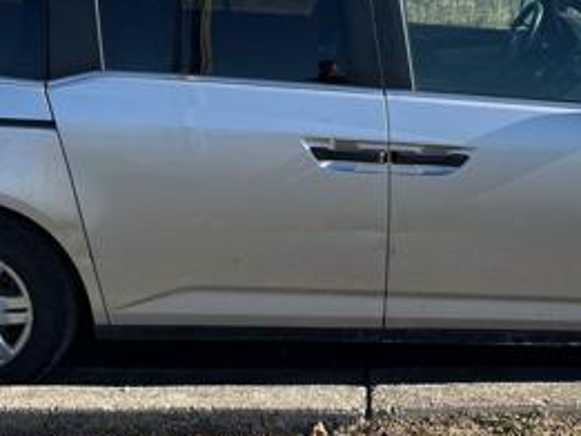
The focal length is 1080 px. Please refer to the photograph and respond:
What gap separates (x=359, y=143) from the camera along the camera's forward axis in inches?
145

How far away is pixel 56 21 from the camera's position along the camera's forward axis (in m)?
3.85

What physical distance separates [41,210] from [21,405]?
0.70 m

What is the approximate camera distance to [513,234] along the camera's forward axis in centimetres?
372

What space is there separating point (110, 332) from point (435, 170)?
4.46 ft

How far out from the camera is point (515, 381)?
3933 mm

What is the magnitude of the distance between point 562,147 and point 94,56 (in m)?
1.66

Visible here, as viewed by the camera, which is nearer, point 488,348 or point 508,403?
point 508,403

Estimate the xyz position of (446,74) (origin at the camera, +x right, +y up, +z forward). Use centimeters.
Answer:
(55, 51, 378)

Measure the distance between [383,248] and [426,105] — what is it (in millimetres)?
515

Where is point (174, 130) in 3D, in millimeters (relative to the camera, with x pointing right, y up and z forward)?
(-395, 303, 3717)

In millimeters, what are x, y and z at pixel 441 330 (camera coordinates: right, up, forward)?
(549, -406, 3923)

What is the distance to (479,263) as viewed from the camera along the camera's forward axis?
3777 millimetres

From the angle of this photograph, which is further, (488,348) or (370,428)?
(488,348)

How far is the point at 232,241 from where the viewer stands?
150 inches

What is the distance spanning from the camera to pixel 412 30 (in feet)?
12.4

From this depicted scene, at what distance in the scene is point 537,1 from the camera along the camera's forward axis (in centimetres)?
384

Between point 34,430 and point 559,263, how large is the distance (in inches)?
72.8

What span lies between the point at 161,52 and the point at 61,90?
37 centimetres

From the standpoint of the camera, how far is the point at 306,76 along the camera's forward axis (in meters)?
3.76
